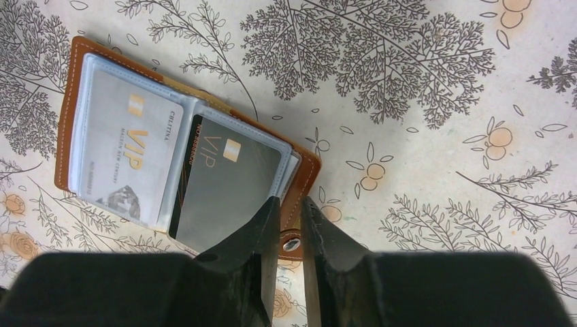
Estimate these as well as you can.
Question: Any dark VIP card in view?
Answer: Yes

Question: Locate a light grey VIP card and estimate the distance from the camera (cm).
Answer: <129, 160>, 17.8 cm

